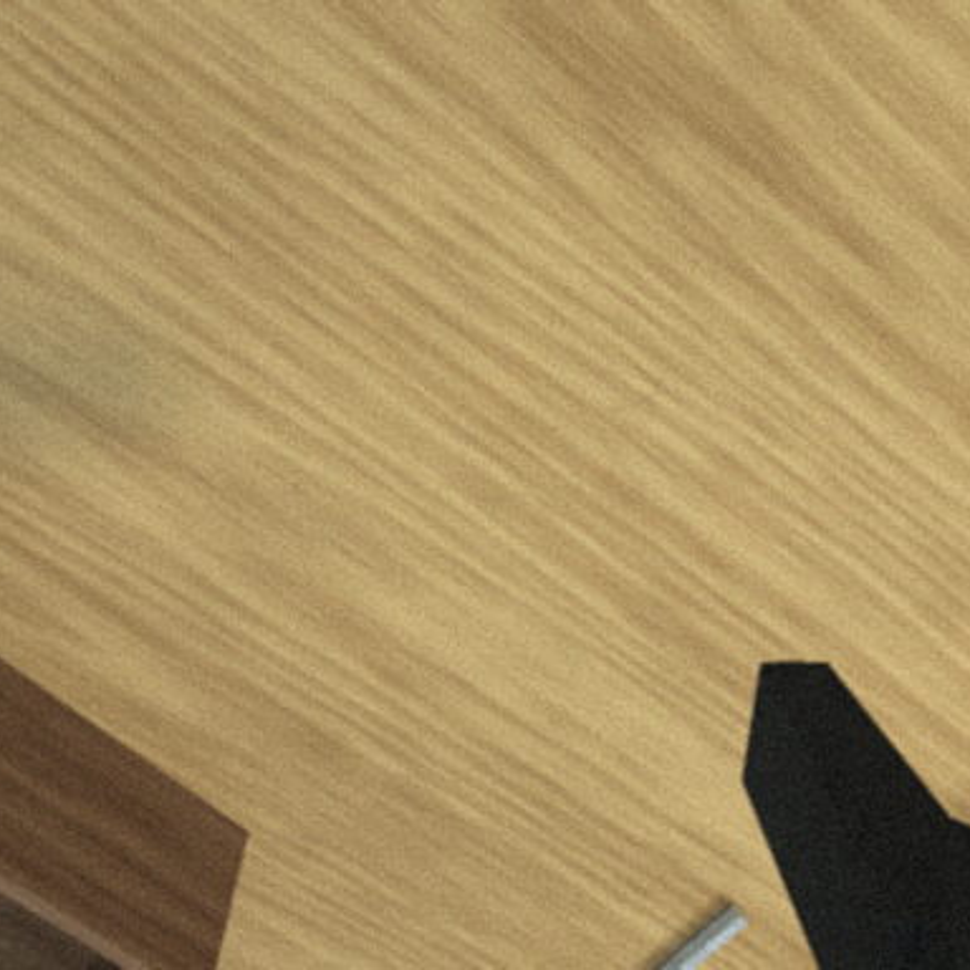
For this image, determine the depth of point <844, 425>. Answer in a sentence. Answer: That's 0.194 m.
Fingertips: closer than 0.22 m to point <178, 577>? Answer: yep
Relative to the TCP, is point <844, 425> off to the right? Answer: yep
